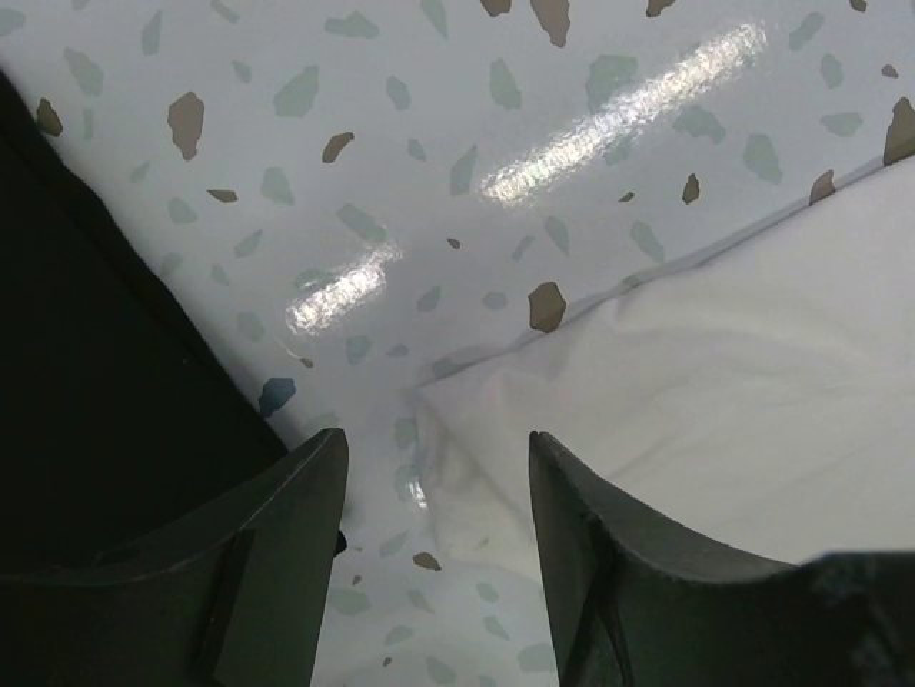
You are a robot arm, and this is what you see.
Ignoring sideways offset, the cloth at column 738, row 392 is ahead of the fingertips along the tool axis by 5 centimeters.
Lining my fingers up with the cloth at column 738, row 392 takes a sideways move of 11 centimeters right.
